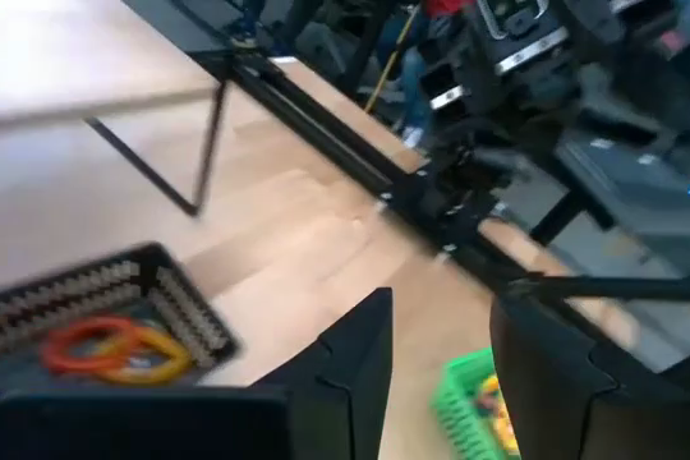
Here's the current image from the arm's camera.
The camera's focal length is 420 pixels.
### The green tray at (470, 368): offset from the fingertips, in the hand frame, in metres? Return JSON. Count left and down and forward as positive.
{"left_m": -0.056, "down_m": 0.197, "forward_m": 0.228}

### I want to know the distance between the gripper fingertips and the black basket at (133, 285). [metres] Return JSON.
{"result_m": 0.299}

